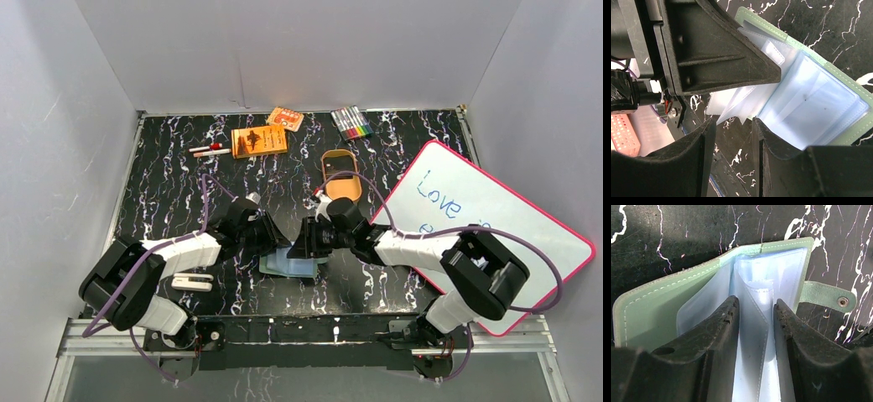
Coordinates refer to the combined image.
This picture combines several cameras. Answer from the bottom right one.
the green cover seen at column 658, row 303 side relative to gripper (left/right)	left
